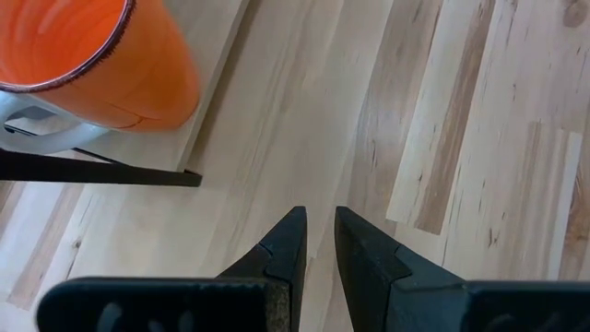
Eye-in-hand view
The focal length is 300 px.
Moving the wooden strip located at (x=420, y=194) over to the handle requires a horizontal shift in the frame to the left.
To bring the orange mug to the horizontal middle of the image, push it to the right.
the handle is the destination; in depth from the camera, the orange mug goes farther
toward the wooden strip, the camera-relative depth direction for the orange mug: farther
